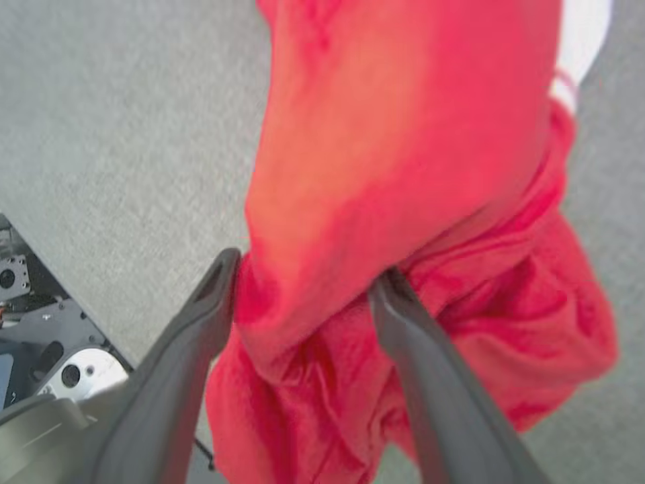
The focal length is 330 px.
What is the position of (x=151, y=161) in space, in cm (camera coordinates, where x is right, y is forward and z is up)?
(-7.8, 14.2, 3.7)

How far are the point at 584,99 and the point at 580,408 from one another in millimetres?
105

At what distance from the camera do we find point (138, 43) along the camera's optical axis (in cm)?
13.5

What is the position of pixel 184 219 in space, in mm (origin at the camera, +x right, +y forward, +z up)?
(-62, 142, 10)

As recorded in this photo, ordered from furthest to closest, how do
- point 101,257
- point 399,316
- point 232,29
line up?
point 101,257 > point 232,29 > point 399,316

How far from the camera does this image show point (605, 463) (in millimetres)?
113

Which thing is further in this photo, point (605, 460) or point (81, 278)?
point (81, 278)

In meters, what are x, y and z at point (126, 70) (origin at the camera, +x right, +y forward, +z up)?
(-0.088, 0.137, 0.077)

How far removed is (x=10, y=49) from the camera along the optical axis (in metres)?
0.145

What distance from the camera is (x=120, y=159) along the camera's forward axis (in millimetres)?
145

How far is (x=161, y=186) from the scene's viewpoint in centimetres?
14.2

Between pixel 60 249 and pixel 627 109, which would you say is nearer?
pixel 627 109

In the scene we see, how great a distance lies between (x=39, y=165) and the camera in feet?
0.510

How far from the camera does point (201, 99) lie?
0.445ft

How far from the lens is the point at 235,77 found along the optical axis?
135 millimetres

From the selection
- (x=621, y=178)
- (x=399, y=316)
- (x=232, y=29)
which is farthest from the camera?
(x=232, y=29)

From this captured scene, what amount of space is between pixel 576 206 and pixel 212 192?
13.6 centimetres

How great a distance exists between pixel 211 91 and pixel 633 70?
0.511ft

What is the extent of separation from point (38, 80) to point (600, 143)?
0.784 feet

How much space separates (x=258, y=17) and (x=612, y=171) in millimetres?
143

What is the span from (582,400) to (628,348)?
0.023 m

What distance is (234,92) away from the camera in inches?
5.34
